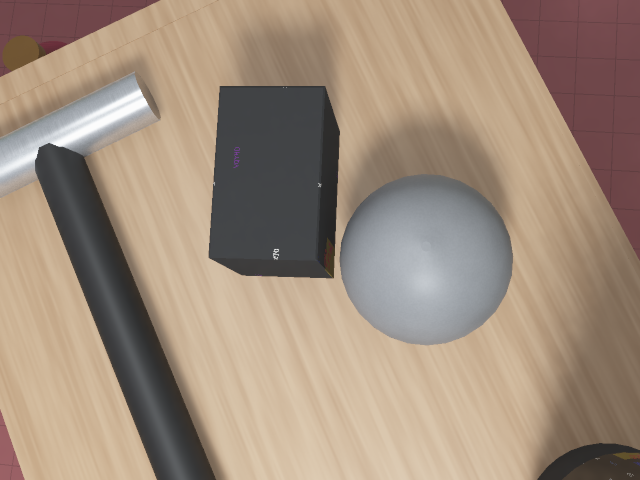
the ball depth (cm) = 31
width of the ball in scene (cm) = 7
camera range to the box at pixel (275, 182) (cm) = 33
